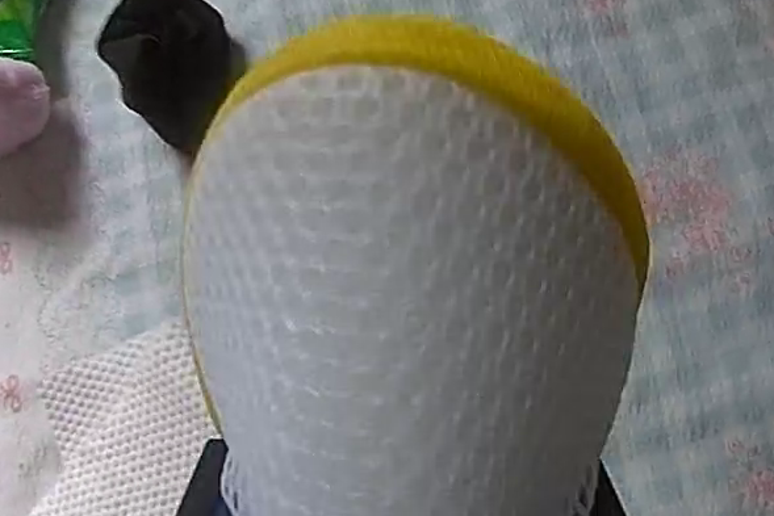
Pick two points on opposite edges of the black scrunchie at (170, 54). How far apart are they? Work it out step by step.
Physical span ≈ 5.1 cm
Edge pixels: (127, 107), (215, 9)
Apparent span = sqrt((215 - 127)^2 + (107 - 9)^2) = 132 px
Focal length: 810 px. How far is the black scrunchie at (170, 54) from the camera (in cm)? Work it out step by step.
Distance = focal length * physical span / apparent span = 810 * 5.1 / 132 = 31.3 cm
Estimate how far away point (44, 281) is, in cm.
31.9
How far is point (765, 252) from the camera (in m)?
0.277
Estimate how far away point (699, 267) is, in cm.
28.0
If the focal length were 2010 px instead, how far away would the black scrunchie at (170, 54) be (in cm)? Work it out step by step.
Distance = focal length * physical span / apparent span = 2010 * 5.1 / 132 = 77.7 cm
